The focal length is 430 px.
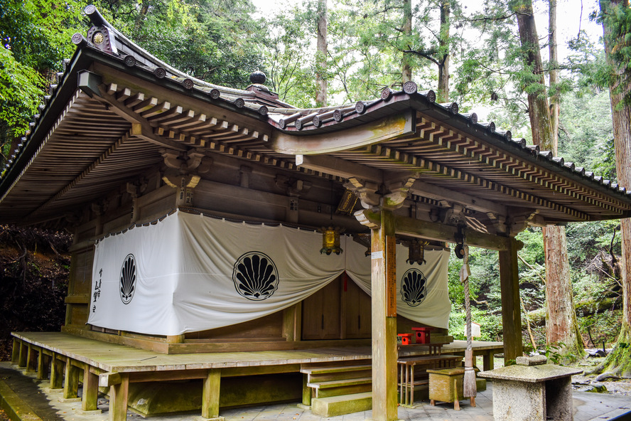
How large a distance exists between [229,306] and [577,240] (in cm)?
1733

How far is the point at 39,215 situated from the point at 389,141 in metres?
9.23

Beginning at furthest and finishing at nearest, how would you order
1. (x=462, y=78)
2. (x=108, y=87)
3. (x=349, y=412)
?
(x=462, y=78) → (x=349, y=412) → (x=108, y=87)

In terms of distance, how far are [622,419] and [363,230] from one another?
4725 millimetres

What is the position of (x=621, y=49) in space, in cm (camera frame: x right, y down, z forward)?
(655, -345, 923)

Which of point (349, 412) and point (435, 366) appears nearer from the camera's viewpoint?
point (349, 412)

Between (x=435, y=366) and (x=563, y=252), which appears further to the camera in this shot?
(x=563, y=252)

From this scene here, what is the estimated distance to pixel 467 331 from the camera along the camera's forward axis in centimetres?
623

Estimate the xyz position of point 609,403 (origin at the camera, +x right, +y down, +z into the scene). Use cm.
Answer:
(464, 305, 681)

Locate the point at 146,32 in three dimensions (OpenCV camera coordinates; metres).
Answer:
(-6.36, -6.68, 16.19)

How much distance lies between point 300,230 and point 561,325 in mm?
7580

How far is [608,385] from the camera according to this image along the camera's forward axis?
27.3ft

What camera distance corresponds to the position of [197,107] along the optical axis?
4520 millimetres

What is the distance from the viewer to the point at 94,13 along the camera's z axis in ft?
15.1

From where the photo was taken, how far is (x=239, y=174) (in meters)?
6.67

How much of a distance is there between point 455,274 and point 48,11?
51.9ft

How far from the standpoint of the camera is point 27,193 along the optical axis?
783cm

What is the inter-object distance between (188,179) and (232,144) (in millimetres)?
1027

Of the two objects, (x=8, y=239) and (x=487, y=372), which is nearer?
(x=487, y=372)

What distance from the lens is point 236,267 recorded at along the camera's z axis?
6.32 metres

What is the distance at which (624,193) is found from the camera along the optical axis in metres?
6.96

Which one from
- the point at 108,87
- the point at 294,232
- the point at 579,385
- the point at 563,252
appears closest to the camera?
the point at 108,87

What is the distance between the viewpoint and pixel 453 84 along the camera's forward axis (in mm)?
18797
